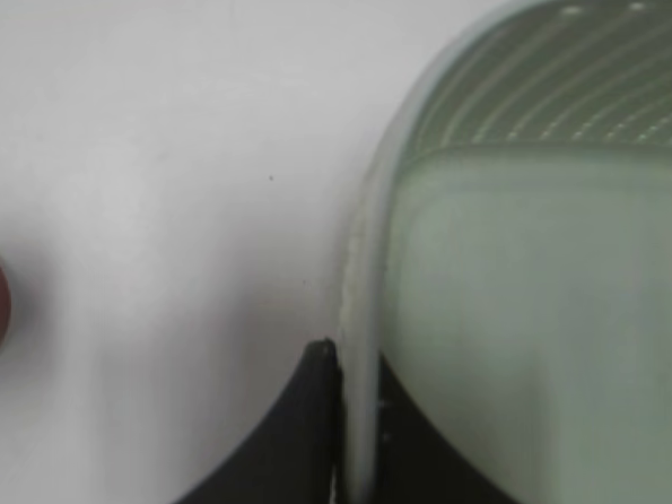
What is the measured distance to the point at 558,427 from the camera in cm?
20.3

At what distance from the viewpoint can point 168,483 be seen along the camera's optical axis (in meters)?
0.209

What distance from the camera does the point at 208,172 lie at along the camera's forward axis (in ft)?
0.695

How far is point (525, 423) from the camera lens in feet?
0.661

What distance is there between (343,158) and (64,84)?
0.107m

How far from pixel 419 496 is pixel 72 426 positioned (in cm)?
17.5

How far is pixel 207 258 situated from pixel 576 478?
0.514 feet

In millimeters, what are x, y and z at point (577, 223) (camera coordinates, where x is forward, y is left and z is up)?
(209, -91, 11)

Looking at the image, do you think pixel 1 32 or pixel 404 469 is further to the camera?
pixel 1 32

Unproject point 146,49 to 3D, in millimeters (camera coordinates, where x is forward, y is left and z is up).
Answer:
(208, 72, 76)

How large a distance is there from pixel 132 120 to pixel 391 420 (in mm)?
166

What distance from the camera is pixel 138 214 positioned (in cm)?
20.8

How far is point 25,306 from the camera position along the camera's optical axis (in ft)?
0.660

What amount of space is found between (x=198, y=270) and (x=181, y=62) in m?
0.079

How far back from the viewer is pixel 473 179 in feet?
0.675

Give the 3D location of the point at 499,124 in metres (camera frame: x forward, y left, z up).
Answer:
(0.199, -0.059, 0.046)

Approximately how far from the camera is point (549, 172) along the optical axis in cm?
20.9

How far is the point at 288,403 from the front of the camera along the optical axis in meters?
0.091

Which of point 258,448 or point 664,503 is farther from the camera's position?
point 664,503

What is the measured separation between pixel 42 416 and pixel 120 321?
0.042m

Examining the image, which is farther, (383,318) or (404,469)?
(383,318)
